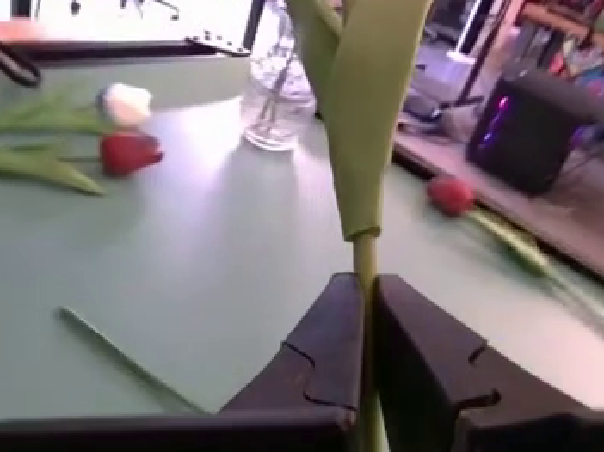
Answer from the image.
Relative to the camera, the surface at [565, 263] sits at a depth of 51.4 centimetres.
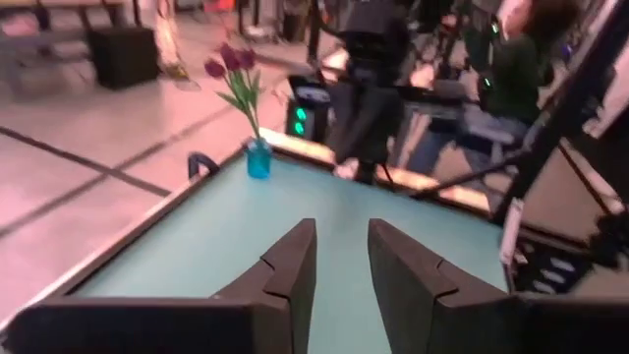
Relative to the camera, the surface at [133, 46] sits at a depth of 317.5 centimetres.
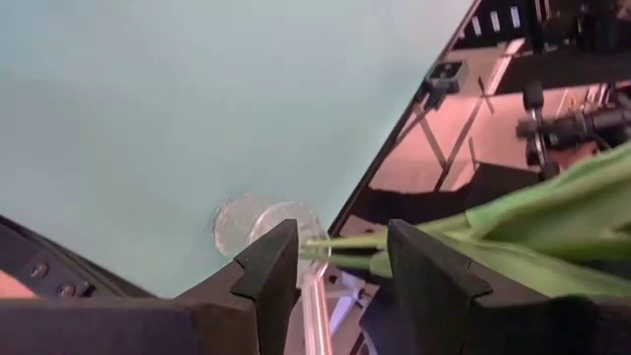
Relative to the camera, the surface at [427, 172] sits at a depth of 224.7 centimetres.
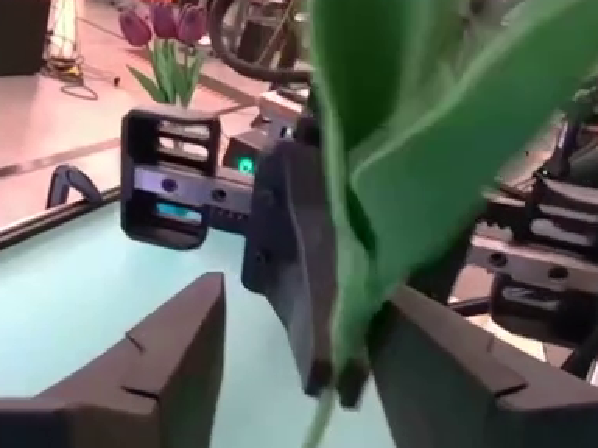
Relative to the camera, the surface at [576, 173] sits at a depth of 196.4 centimetres.
